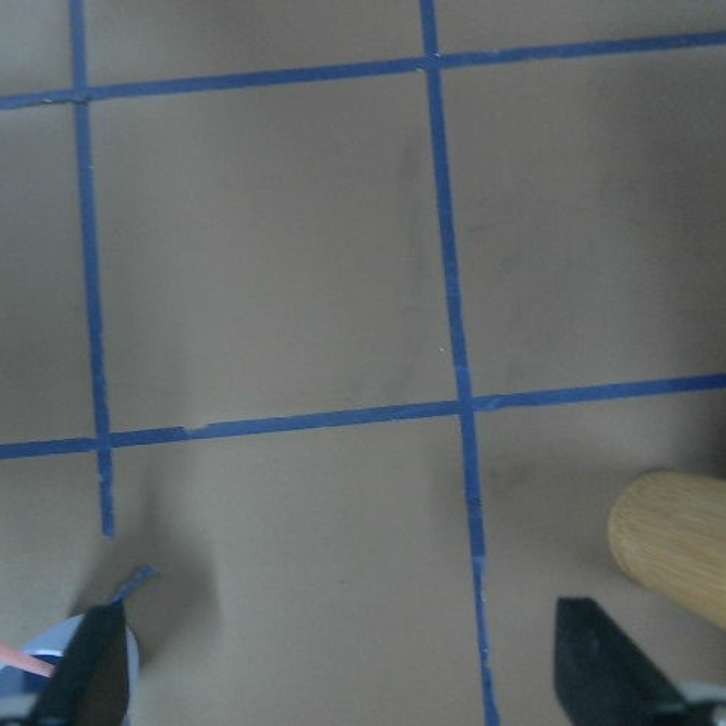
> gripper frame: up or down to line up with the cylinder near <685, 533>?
down
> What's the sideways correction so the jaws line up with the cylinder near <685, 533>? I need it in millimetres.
210 millimeters right
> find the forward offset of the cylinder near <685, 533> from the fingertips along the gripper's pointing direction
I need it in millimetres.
222 millimeters
